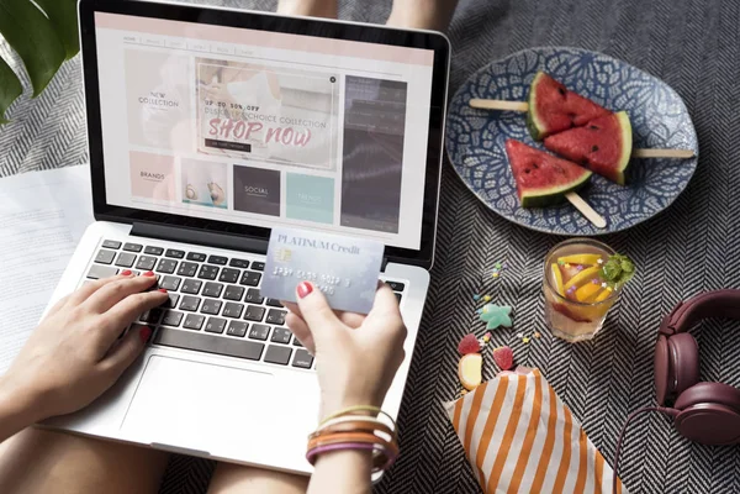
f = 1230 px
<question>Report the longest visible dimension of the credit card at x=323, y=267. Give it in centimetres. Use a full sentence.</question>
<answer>Along its longest axis, the credit card at x=323, y=267 measures 8.9 cm.</answer>
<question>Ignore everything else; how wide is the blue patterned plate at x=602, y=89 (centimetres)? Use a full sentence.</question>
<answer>The physical width of the blue patterned plate at x=602, y=89 comes out to 26.3 cm.</answer>
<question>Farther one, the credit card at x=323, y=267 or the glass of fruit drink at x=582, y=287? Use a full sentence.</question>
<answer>Between the credit card at x=323, y=267 and the glass of fruit drink at x=582, y=287, the more distant from the lens is the glass of fruit drink.</answer>
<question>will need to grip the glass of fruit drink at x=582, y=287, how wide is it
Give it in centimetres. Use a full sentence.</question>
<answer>Measured across, the glass of fruit drink at x=582, y=287 comes to 7.1 cm.</answer>
